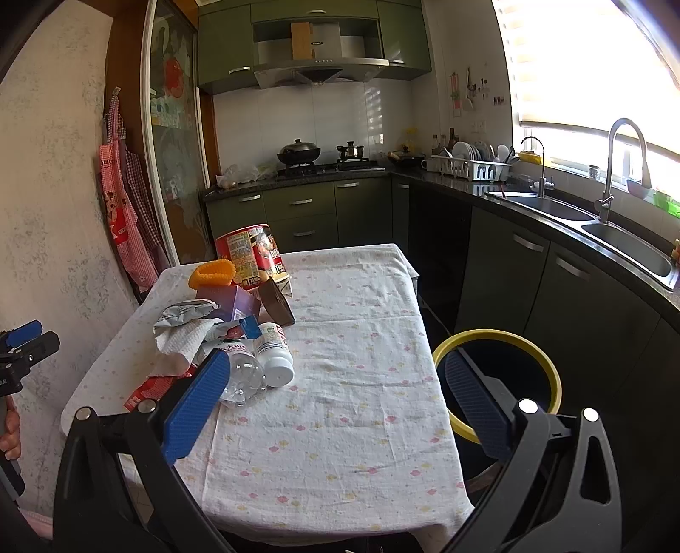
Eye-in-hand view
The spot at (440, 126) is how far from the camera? 1.61m.
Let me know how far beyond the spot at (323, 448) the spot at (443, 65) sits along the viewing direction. 1.14m.
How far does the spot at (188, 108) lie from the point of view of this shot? 1.23m.
